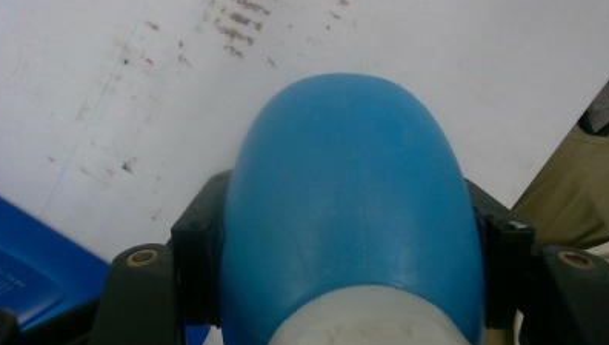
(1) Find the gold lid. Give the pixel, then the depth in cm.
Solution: can't see any gold lid
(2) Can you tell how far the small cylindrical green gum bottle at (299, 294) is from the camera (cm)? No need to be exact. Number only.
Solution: not found
